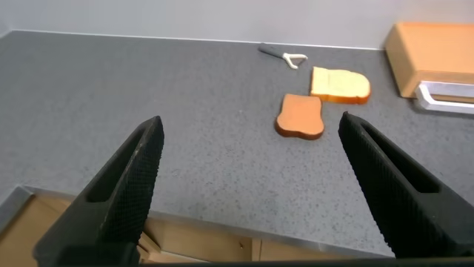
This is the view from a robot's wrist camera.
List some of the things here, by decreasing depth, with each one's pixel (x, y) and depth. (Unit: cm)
1. gray peeler: [265, 48]; 69.2 cm
2. yellow bread slice: [339, 86]; 55.4 cm
3. wooden box: [416, 53]; 53.1 cm
4. brown bread slice: [300, 116]; 49.8 cm

